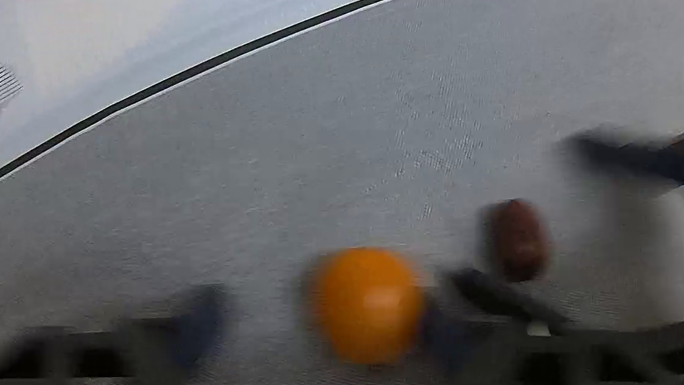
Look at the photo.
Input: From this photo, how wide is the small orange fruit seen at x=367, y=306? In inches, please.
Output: 1.5 inches
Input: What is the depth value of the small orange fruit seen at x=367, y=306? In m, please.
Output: 0.135 meters
